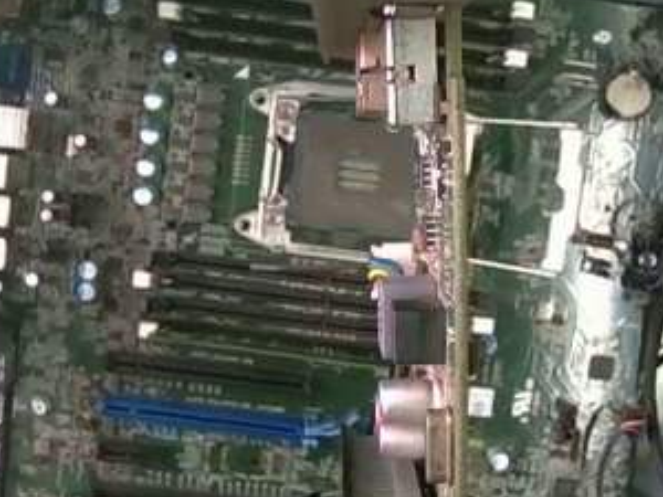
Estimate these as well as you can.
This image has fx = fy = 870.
- Compute the depth of the surface at <310, 23> in camera coordinates. Tell me briefly.
- 14.9 inches.
- Give the depth of the surface at <551, 62> relative to the camera. Tell me briefly.
- 15.0 inches or so.
- need distance the surface at <551, 62> to the surface at <140, 71>
Tell me briefly.
- Close to 7.1 inches.
- Tell me the distance from the viewpoint to the surface at <104, 38>. Tell me briefly.
- It's roughly 15.0 inches from the lens.
- please estimate depth for the surface at <155, 268>
Tell me briefly.
- I'd say 15.1 inches.
- How far into the scene is the surface at <140, 71>, counting from the camera? Tell me briefly.
- Maybe 15.1 inches.
